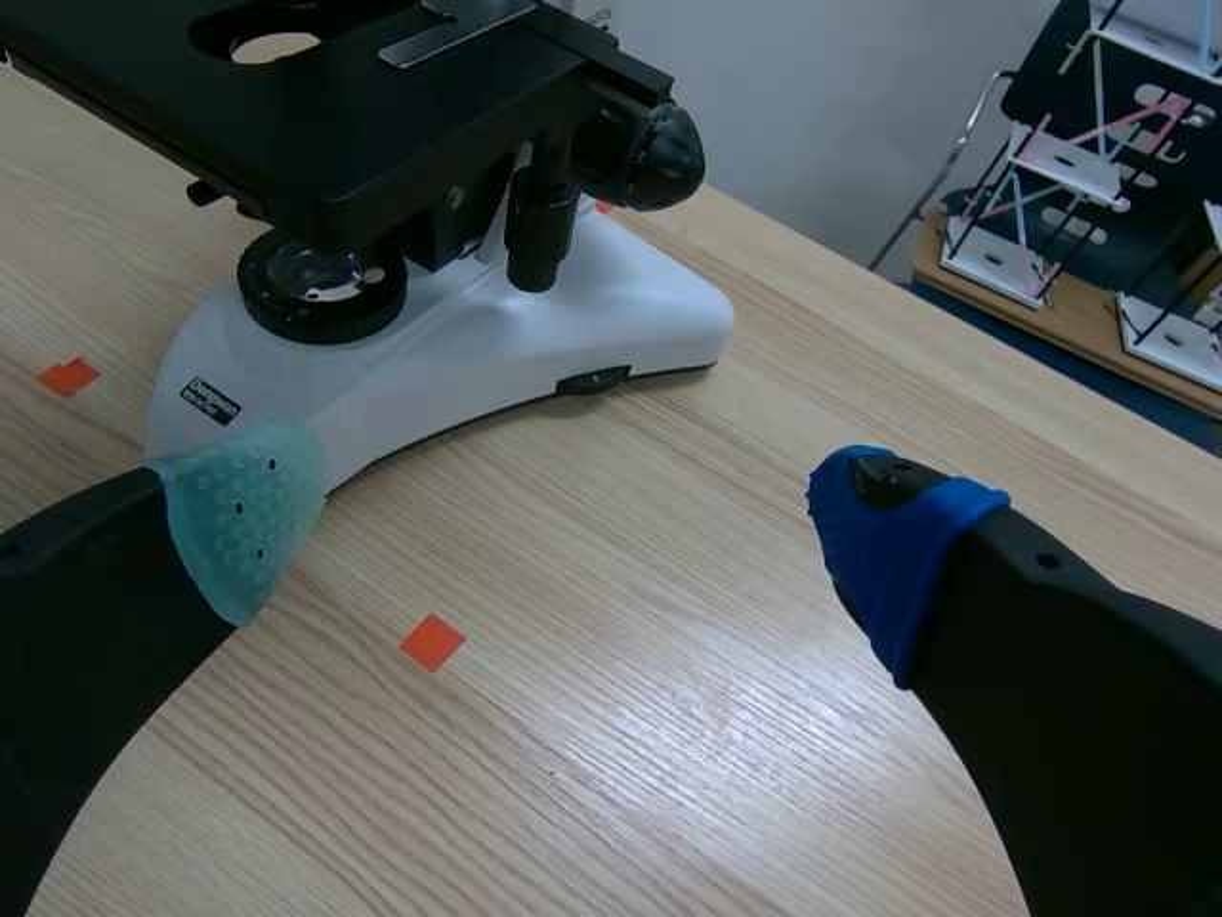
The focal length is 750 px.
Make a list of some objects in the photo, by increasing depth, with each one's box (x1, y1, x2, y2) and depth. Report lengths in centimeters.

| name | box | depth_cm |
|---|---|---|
| orange square sticker | [399, 615, 466, 674] | 30.6 |
| orange square sticker | [38, 357, 101, 397] | 34.2 |

